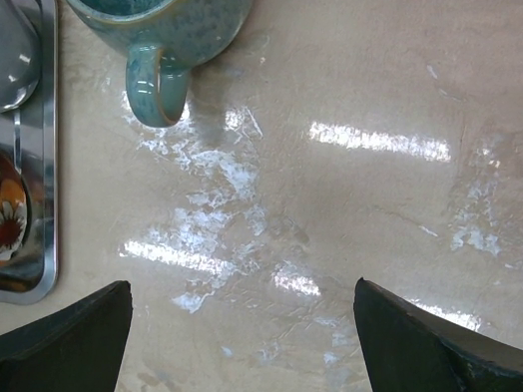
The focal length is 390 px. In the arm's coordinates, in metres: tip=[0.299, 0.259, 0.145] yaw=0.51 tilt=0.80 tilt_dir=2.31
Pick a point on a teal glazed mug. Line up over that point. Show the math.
Teal glazed mug: at (168, 36)
Spot straight below the gripper: (287, 248)
Error right in the image ~ -0.053 m
Error up in the image ~ 0.119 m
Image right, in the arm's axes = (cos(yaw), sin(yaw)) = (cos(0.51), sin(0.51)) = (0.873, 0.488)
Image up, in the arm's axes = (-sin(yaw), cos(yaw)) = (-0.488, 0.873)
Move = error right * image right + error up * image up = -0.053 * (0.873, 0.488) + 0.119 * (-0.488, 0.873) = (-0.104, 0.078) m
New position = tip + move = (0.299, 0.259) + (-0.104, 0.078) = (0.195, 0.337) m
Distance to move = sqrt((-0.104)**2 + 0.078**2) = 0.130 m
Lined up before the move (within 0.02 m)? 0.130 >= 0.02, so no
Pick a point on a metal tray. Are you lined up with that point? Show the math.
Metal tray: at (23, 131)
Spot straight below the gripper: (287, 248)
Error right in the image ~ -0.206 m
Error up in the image ~ 0.089 m
Image right, in the arm's axes = (cos(yaw), sin(yaw)) = (cos(0.51), sin(0.51)) = (0.873, 0.488)
Image up, in the arm's axes = (-sin(yaw), cos(yaw)) = (-0.488, 0.873)
Move = error right * image right + error up * image up = -0.206 * (0.873, 0.488) + 0.089 * (-0.488, 0.873) = (-0.223, -0.023) m
New position = tip + move = (0.299, 0.259) + (-0.223, -0.023) = (0.076, 0.236) m
Distance to move = sqrt((-0.223)**2 + (-0.023)**2) = 0.224 m
Lined up (within 0.02 m)? 0.224 >= 0.02, so no
